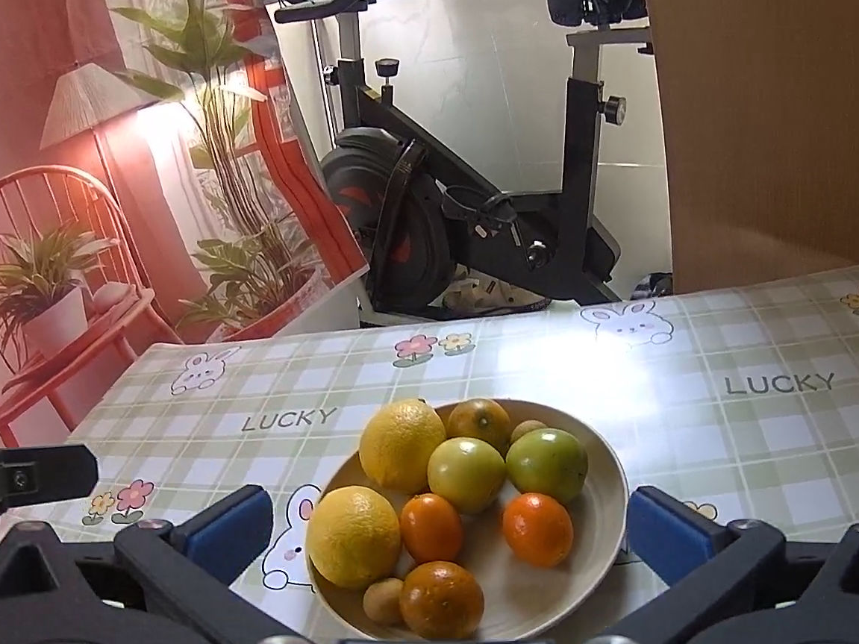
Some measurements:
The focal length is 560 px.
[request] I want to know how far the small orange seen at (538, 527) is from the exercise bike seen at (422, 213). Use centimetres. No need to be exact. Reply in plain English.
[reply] Around 105 centimeters, point to point.
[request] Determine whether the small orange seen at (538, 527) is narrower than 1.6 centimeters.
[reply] No
